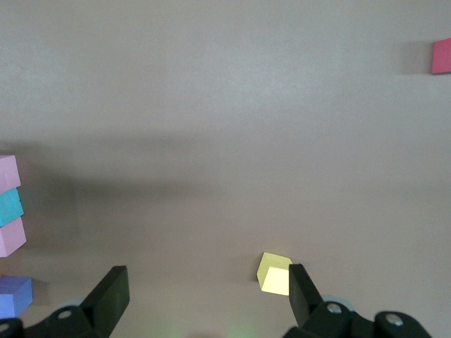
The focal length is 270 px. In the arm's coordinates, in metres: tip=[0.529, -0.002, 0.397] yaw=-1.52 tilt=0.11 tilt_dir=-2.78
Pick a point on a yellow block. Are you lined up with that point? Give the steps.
Yellow block: pixel (274, 272)
Where the gripper would land: (212, 155)
Offset right in the image ≈ 0.122 m
Offset up in the image ≈ -0.240 m
Image right, in the arm's axes = (cos(yaw), sin(yaw)) = (cos(-1.52), sin(-1.52)) = (0.051, -0.999)
Image up, in the arm's axes = (-sin(yaw), cos(yaw)) = (0.999, 0.051)
Move = offset right × image right + offset up × image up = 0.122 × (0.051, -0.999) + (-0.240) × (0.999, 0.051) = (-0.234, -0.134) m
New position = tip + move = (0.529, -0.002) + (-0.234, -0.134) = (0.295, -0.136) m
Length of the move = √((-0.234)² + (-0.134)²) = 0.270 m
Lined up (within 0.02 m)? 0.270 ≥ 0.02, so no
